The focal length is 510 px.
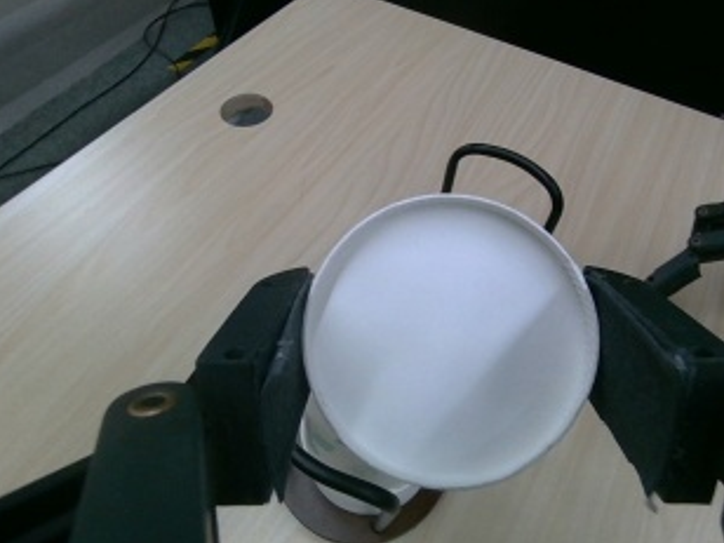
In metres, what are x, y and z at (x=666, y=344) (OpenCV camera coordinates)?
(0.044, 0.010, 0.070)

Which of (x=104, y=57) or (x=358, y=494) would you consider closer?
(x=358, y=494)

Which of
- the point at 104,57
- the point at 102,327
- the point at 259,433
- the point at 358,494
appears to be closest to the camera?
the point at 259,433

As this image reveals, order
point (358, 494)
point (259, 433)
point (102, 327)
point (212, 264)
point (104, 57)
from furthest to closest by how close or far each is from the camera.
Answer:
point (104, 57) → point (212, 264) → point (102, 327) → point (358, 494) → point (259, 433)

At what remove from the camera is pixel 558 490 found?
295 millimetres

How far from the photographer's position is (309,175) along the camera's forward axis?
44.1 centimetres

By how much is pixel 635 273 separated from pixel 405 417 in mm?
359

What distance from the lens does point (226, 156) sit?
1.490 ft

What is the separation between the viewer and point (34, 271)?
1.262ft

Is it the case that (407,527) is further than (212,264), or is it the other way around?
(212,264)

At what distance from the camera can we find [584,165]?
450mm

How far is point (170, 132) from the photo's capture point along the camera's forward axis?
18.53 inches

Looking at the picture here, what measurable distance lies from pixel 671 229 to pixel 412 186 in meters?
0.219

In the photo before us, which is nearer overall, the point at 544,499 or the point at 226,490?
the point at 226,490

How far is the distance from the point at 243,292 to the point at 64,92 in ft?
4.865

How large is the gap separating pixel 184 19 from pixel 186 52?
0.669 feet

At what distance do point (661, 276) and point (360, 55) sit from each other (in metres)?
0.386

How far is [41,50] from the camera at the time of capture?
1.456m

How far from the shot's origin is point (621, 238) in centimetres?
40.2

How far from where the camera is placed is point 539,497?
29.3 cm

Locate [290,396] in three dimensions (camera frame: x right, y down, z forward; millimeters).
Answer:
(-11, 20, 83)

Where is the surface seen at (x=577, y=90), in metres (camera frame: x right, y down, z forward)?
(0.222, -0.187, 0.512)

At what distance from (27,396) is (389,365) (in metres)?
0.327
